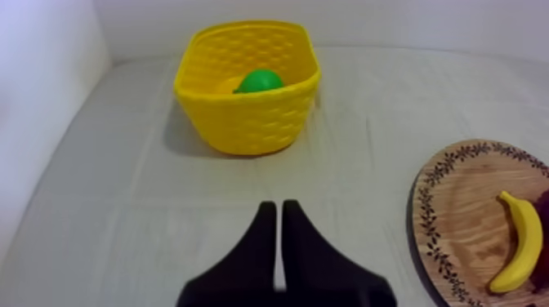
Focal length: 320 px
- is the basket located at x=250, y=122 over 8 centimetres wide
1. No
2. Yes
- 2
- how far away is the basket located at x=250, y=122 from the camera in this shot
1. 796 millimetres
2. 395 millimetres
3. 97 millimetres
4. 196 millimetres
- 2
